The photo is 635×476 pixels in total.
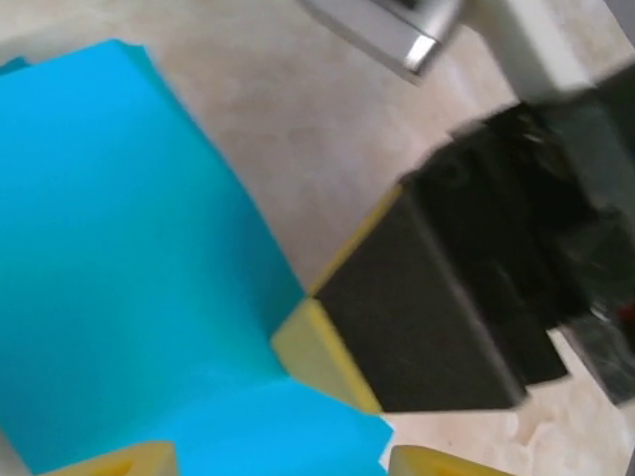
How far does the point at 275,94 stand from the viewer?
236 millimetres

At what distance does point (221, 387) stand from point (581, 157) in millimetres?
124

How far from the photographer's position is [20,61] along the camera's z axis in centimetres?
17.6

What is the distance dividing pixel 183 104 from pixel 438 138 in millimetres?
140

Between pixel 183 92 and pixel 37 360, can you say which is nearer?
pixel 37 360

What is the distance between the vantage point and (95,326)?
161mm

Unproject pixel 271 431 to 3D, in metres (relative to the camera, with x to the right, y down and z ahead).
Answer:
(-0.015, 0.064, 0.182)

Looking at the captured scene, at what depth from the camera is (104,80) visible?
0.185 metres

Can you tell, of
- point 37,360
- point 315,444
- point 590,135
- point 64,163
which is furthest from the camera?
point 315,444

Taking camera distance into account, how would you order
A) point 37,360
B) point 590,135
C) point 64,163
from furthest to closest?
point 64,163, point 37,360, point 590,135

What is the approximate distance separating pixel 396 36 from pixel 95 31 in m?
0.117

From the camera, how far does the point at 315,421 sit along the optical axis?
0.631ft

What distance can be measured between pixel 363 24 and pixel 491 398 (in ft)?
0.300

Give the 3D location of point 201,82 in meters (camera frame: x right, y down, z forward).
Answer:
(-0.045, -0.060, 0.216)

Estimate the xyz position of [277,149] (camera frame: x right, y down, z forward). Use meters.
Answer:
(-0.017, -0.036, 0.228)

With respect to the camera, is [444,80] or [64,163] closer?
[64,163]

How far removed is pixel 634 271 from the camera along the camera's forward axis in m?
0.105

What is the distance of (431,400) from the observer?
0.134m

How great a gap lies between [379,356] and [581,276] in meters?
0.050

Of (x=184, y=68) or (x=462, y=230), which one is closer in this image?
(x=462, y=230)

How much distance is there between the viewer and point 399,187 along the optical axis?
12.7 cm

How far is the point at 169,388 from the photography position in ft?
0.547

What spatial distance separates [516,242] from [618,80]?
4.2 centimetres
